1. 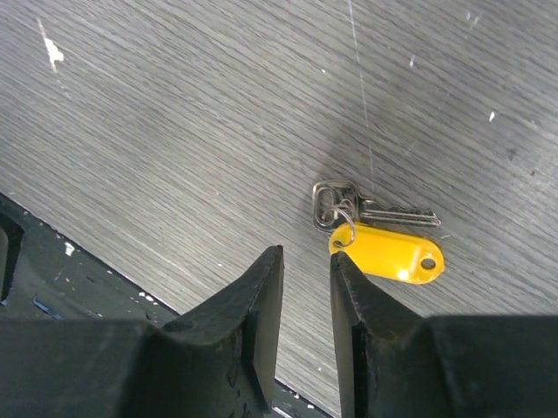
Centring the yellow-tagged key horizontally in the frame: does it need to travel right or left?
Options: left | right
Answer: left
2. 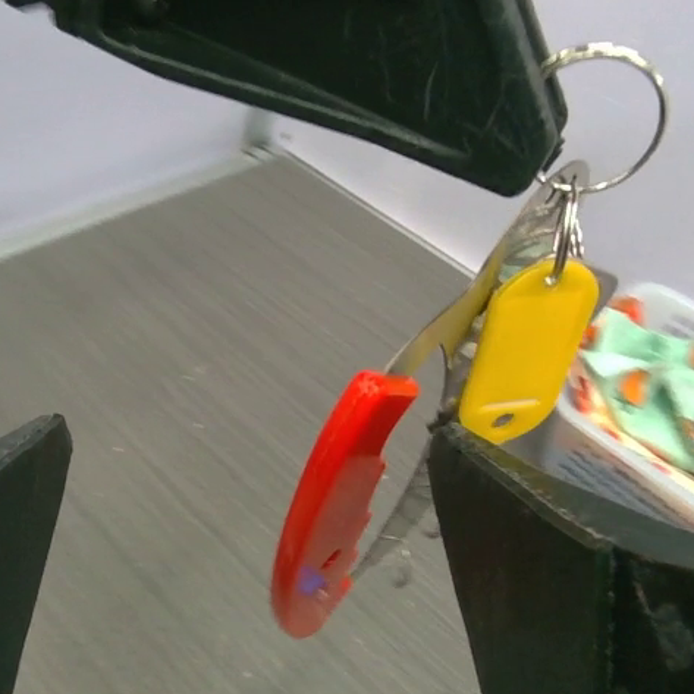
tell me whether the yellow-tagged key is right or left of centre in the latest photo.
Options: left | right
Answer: right
